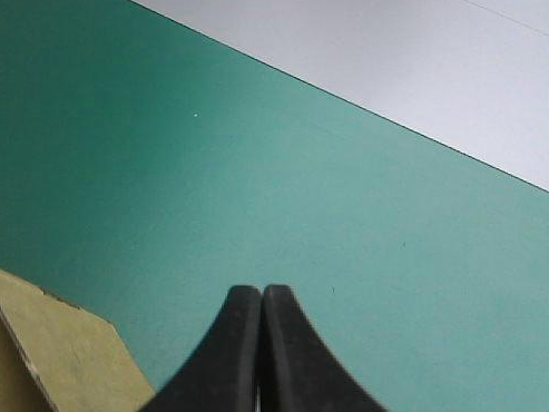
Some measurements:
- Depth reading at the spot at column 322, row 235?
- 48.9 centimetres.
- Please report the distance between the lens and the spot at column 1, row 165.
- 45.9 centimetres.
- Of the spot at column 510, row 270 and the spot at column 375, row 373, which lies nearer to the camera?
- The spot at column 375, row 373.
- Let me know the depth of the spot at column 255, row 144.
- 52.8 centimetres.
- Does the spot at column 474, row 185 appear deeper in the image than the spot at column 20, row 202?
- Yes.
- Say how far the spot at column 375, row 373 is from the spot at column 510, row 270.
- 17.1 centimetres.
- dist the spot at column 1, row 165 to the spot at column 322, row 235?
- 28.1 centimetres.
